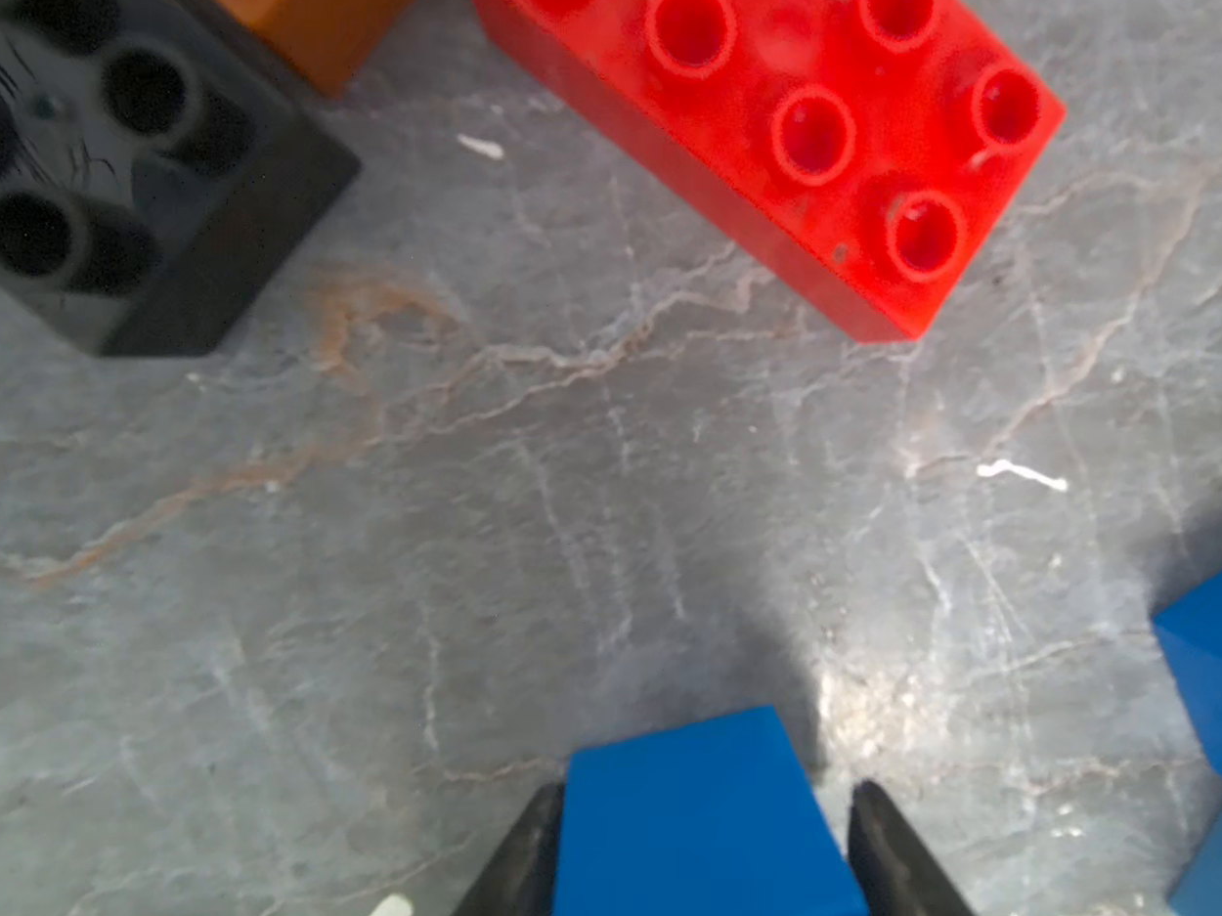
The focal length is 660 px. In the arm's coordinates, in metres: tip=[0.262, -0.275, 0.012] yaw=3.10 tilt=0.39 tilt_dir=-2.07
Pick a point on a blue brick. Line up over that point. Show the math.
Blue brick: pixel (695, 894)
Where the gripper would land: (696, 781)
Gap right in the image: about -0.006 m
Gap up in the image: about 0.009 m (as if seen from straight overhead; perspective puts the point's pixel below the landing spot)
Image right, in the arm's axes = (cos(yaw), sin(yaw)) = (cos(3.10), sin(3.10)) = (-0.999, 0.042)
Image up, in the arm's axes = (-sin(yaw), cos(yaw)) = (-0.042, -0.999)
Move = gap right * image right + gap up * image up = -0.006 * (-0.999, 0.042) + 0.009 * (-0.042, -0.999) = (0.006, -0.009) m
Target = tip + move = (0.262, -0.275) + (0.006, -0.009) = (0.268, -0.284) m
Distance to move = sqrt(0.006^2 + (-0.009)^2) = 0.011 m
Lined up to begin with (within 0.02 m)? 0.011 < 0.02, so yes
